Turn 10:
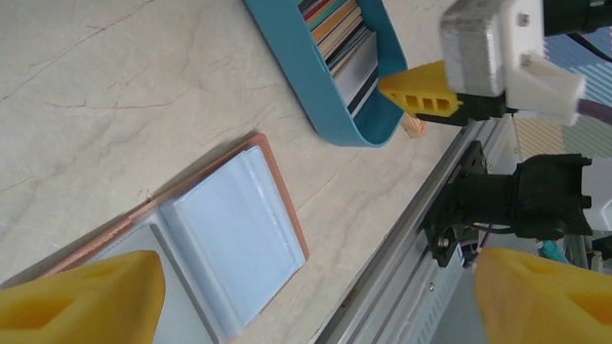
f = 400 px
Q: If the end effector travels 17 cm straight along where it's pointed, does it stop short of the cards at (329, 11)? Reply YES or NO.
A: YES
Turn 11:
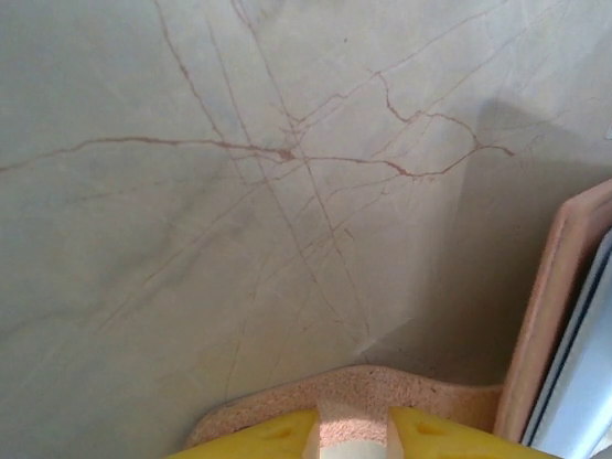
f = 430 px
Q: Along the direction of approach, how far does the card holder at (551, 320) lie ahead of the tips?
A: ~0.9 cm
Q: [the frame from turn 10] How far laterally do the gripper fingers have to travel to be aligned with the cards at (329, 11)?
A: 1.1 cm to the right
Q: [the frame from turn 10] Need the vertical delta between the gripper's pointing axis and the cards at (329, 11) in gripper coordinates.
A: 1.3 cm up
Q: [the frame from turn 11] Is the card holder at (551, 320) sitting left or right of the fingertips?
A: Right
